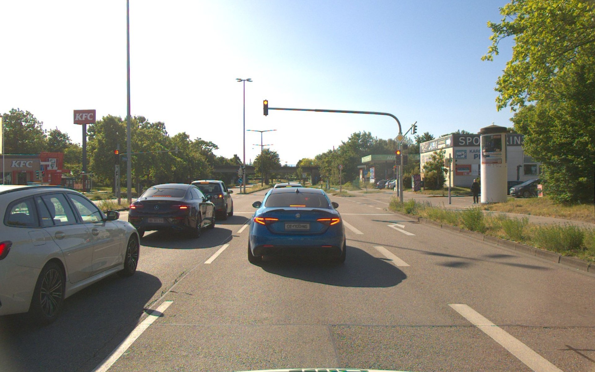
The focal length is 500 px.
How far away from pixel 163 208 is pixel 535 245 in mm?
9191

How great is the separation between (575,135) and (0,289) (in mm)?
20000

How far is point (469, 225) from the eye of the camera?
627 inches

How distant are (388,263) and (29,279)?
6550mm

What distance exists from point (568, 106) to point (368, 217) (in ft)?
30.0

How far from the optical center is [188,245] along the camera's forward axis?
1233cm

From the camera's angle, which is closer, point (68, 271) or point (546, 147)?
point (68, 271)

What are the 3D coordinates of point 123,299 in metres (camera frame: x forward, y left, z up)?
(6.56, 2.35, -1.46)

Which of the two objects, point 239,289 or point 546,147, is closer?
point 239,289

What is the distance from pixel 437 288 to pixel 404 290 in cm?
55

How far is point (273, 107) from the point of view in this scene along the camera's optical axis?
29218 millimetres

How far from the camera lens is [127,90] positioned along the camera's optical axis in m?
29.9

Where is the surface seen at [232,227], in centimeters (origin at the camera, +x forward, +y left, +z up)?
(1724, 239, -145)

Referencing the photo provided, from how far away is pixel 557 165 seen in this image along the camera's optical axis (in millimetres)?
20594

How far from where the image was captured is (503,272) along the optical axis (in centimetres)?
898

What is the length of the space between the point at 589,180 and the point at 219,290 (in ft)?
53.7

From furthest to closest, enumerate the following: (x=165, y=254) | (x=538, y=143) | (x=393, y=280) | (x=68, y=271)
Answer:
(x=538, y=143) > (x=165, y=254) > (x=393, y=280) > (x=68, y=271)

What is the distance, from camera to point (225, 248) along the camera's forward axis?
1158 centimetres

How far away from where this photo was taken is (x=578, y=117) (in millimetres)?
18159

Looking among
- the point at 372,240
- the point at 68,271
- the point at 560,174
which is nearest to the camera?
the point at 68,271

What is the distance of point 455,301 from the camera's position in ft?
21.7

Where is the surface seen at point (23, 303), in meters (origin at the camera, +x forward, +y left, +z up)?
(4.83, 2.70, -1.10)

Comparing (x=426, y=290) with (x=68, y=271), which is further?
(x=426, y=290)
